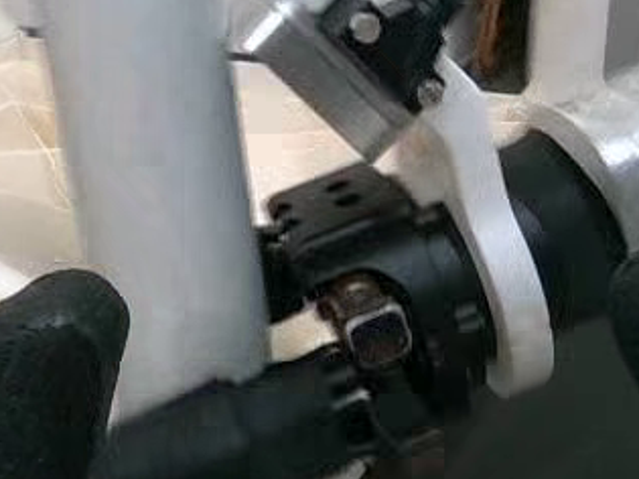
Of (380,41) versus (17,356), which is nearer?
(17,356)

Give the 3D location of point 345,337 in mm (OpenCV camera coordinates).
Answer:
(5, 20, 166)

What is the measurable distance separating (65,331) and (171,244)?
79 millimetres

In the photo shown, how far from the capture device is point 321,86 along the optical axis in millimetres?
159

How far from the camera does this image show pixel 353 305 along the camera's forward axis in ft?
0.55

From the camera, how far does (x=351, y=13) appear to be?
0.507 feet

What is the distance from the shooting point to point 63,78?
157 millimetres

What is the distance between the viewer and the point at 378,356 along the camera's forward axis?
166mm

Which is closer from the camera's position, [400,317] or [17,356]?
[17,356]

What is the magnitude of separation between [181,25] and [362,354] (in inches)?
2.85

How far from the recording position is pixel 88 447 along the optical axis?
8.4 centimetres

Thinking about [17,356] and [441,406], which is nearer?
[17,356]

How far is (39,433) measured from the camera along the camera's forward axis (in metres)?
0.07

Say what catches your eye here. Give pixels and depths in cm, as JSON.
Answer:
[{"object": "leg", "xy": [112, 15], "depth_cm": 14.8}]

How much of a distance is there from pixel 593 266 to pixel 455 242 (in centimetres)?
3.4

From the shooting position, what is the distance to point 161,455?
6.46 inches

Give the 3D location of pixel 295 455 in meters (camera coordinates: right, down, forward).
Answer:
(-0.005, 0.043, 0.166)
